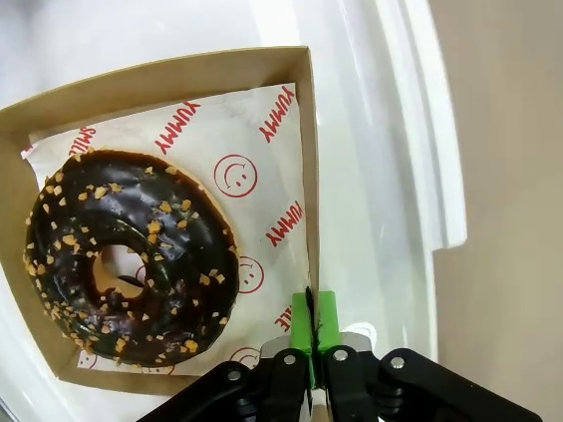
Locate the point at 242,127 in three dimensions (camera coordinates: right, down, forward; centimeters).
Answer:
(-1.5, -3.3, 13.8)

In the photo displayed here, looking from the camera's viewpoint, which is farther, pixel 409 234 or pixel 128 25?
pixel 409 234

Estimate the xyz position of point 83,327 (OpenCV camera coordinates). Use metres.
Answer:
(-0.084, 0.049, 0.132)

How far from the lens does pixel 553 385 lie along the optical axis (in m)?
0.21

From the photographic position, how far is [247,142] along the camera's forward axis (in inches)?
5.51

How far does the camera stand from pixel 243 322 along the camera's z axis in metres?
0.16

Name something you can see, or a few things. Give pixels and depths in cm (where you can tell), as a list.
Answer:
- cardboard tray (308, 166): 13.4 cm
- chocolate donut (129, 255)

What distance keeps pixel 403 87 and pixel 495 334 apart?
15.7 cm

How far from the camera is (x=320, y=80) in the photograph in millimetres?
132

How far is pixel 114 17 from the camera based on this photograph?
0.388 feet

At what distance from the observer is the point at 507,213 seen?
0.16m

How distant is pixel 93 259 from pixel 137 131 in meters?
0.06

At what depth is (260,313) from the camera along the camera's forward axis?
16.1 centimetres

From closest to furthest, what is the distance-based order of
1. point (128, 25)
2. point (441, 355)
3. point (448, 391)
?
point (448, 391), point (128, 25), point (441, 355)

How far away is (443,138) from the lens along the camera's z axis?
0.12 meters

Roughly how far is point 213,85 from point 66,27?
70 mm

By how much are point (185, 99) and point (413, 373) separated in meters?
0.13

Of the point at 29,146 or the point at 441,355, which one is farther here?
the point at 441,355
